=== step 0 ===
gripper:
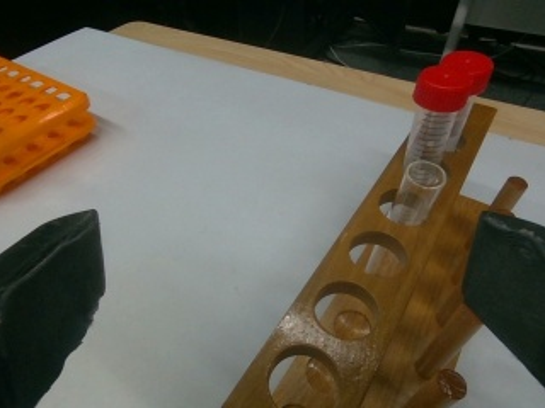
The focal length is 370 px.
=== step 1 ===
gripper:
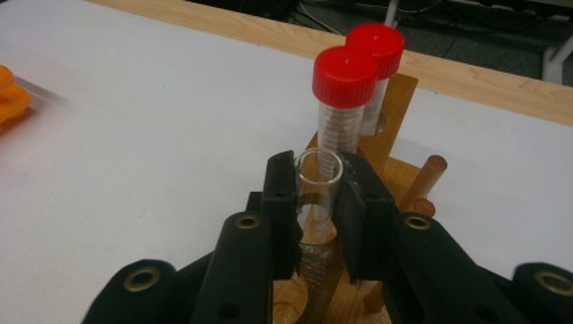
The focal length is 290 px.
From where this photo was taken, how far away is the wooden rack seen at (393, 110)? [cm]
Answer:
The camera is 14.7cm from the wooden rack seen at (393, 110).
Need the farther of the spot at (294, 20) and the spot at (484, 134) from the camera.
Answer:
Farther: the spot at (294, 20)
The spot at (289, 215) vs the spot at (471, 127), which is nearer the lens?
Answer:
The spot at (289, 215) is nearer.
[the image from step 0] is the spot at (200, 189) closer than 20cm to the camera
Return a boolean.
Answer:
False
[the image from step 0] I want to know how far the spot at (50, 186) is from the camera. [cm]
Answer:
That's 30.7cm.
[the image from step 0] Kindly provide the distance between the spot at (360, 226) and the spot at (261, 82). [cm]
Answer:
30.5cm or so.
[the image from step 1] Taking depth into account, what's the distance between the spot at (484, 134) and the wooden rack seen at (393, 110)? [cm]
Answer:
15.5cm
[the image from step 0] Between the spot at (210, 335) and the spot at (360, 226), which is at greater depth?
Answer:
The spot at (210, 335).
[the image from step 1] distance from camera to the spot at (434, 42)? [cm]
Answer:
Maybe 146.8cm.
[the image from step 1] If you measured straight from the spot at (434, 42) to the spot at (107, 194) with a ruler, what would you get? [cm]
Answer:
That's roughly 165.0cm.
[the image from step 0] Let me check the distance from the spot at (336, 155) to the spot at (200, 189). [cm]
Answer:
roughly 12.2cm
